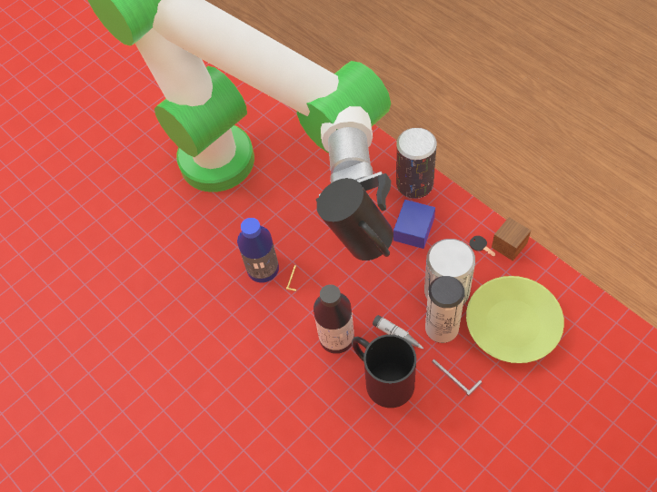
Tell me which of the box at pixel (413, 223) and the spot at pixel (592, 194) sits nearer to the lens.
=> box at pixel (413, 223)
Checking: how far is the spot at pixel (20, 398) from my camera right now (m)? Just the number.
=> 1.25
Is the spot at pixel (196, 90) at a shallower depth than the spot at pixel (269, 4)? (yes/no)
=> Yes.
